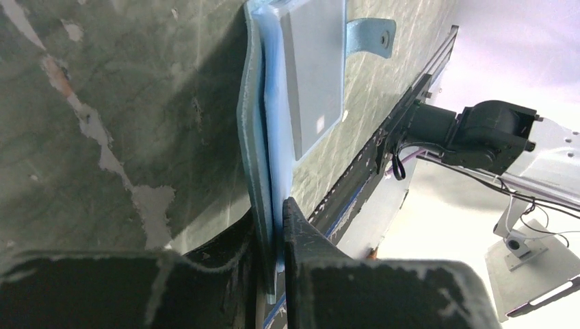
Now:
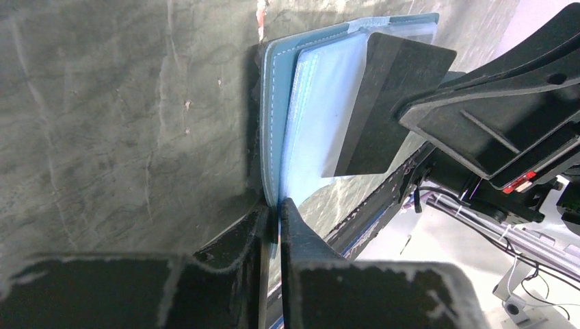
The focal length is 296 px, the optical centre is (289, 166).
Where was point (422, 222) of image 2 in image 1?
[417, 173]
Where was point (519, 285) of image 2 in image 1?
[518, 220]
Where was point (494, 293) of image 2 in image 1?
[494, 232]
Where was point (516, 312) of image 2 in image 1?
[517, 247]
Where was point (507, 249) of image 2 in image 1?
[501, 189]
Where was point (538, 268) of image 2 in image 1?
[534, 202]
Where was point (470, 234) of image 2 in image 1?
[464, 178]
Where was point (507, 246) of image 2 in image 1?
[502, 186]
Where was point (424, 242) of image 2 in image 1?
[422, 192]
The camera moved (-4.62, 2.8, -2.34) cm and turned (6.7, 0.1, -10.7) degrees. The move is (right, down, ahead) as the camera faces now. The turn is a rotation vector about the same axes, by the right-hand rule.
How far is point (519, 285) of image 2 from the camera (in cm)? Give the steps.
Match in image 1: (518, 220)
Lens distortion: small
Corrected for the turn = (518, 220) rotated by (-6.7, -0.1, 10.7) degrees = (508, 300)
Disparity in y = 300 - 285 = 15 px
Pixels from centre = 300 - 166 = 134 px
Depth = (focal length * move down - pixels from centre * move ahead) / disparity = (296 * 2.8 - 134 * (-2.34)) / 15 = (828.8 - (-313.56)) / 15 = 1142.36 / 15 = 76.2 cm
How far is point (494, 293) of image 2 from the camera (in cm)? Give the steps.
Match in image 1: (494, 232)
Lens distortion: small
Corrected for the turn = (494, 232) rotated by (-6.7, -0.1, 10.7) degrees = (482, 308)
Disparity in y = 308 - 293 = 15 px
Pixels from centre = 308 - 166 = 142 px
Depth = (focal length * move down - pixels from centre * move ahead) / disparity = (296 * 2.8 - 142 * (-2.34)) / 15 = (828.8 - (-332.28)) / 15 = 1161.08 / 15 = 77.4 cm
